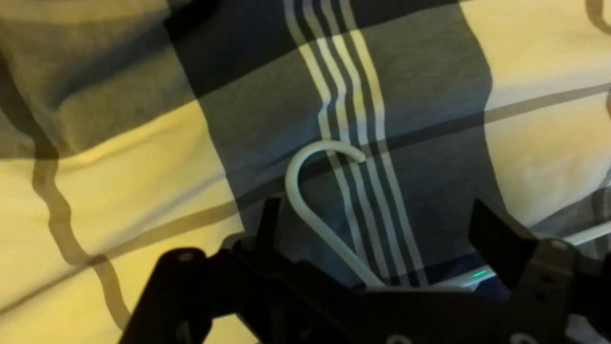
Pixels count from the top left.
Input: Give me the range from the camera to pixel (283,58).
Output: Looks like 184 mm.
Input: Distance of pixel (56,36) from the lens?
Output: Depth: 138 mm.
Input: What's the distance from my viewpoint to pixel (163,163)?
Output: Somewhere near 169 mm.
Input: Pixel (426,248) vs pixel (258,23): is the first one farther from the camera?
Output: Yep
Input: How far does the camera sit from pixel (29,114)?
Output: Depth: 153 mm.
